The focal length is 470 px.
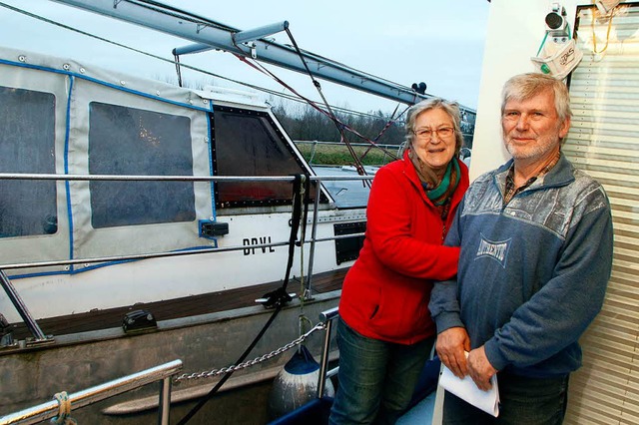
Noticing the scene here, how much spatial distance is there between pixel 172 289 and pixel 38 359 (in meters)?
1.27

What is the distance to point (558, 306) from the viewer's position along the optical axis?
137 cm

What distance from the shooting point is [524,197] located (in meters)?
1.52

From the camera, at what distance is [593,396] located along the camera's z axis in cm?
180

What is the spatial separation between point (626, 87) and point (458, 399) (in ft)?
4.21

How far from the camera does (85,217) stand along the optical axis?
11.6ft

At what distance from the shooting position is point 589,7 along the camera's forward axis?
1.75 meters

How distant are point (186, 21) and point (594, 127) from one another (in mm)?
3553

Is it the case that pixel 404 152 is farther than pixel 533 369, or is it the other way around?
pixel 404 152

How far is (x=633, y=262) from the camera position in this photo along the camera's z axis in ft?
5.41

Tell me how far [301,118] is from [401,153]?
7.06 metres

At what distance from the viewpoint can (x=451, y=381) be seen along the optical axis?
1.68m

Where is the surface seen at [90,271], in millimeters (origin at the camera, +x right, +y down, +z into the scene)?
(-1695, 439, 3475)

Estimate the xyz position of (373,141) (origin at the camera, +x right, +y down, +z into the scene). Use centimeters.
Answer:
(76, -99, 654)

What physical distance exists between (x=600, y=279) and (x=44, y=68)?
3.65m

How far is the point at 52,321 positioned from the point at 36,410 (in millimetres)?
2279

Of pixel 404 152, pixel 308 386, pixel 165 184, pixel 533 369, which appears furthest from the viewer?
pixel 165 184

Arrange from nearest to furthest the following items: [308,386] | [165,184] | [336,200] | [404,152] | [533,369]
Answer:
[533,369] < [404,152] < [308,386] < [165,184] < [336,200]

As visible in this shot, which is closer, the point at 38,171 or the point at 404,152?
the point at 404,152

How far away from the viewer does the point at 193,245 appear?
13.4 ft

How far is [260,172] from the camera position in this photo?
15.4 feet

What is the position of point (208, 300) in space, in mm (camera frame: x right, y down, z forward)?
(-899, 713, 3793)

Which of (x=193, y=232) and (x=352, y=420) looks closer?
(x=352, y=420)
